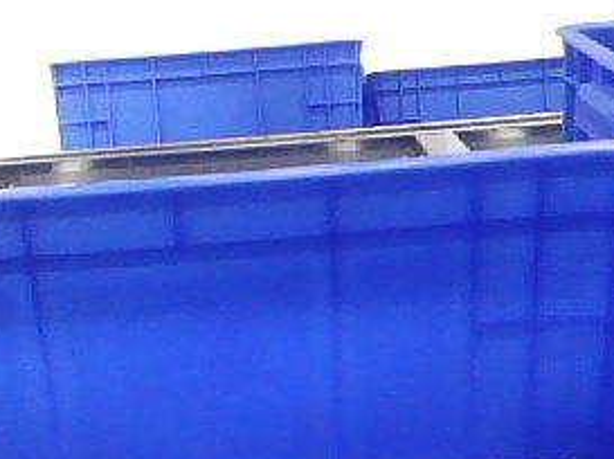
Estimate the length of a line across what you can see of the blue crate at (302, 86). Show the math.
True span ~ 42.8 cm
Edge pixels: (57, 107), (359, 83)
Span in the image = sqrt((359 - 57)**2 + (107 - 83)**2) = 303 px
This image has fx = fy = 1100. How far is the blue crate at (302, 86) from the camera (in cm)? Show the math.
Distance = focal length * true span / span in the image = 1100 * 42.8 / 303 = 155.4 cm
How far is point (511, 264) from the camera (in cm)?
51.3
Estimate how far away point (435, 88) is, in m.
1.915
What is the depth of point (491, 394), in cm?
53.9
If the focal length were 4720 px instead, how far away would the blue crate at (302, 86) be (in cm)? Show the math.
Distance = focal length * true span / span in the image = 4720 * 42.8 / 303 = 666.7 cm
